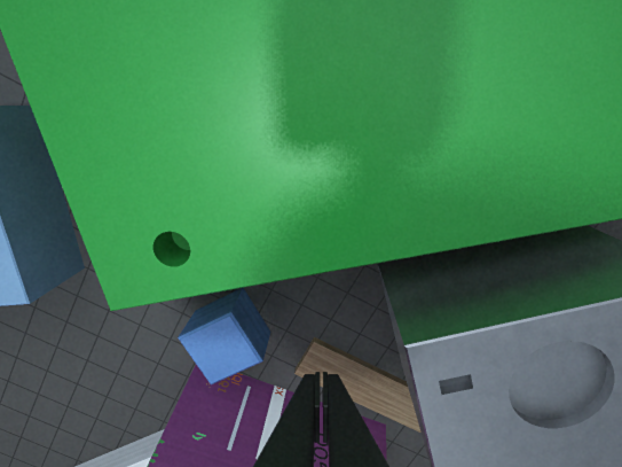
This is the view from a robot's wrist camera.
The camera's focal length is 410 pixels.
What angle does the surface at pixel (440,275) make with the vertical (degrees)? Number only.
0

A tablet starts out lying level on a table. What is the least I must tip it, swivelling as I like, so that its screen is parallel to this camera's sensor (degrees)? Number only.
17

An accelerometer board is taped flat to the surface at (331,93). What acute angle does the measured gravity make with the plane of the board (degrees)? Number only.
90

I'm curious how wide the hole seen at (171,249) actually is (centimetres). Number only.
1

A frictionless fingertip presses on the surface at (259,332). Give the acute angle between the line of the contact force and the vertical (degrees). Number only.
90

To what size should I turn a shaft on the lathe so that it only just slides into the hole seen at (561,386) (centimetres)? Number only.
3

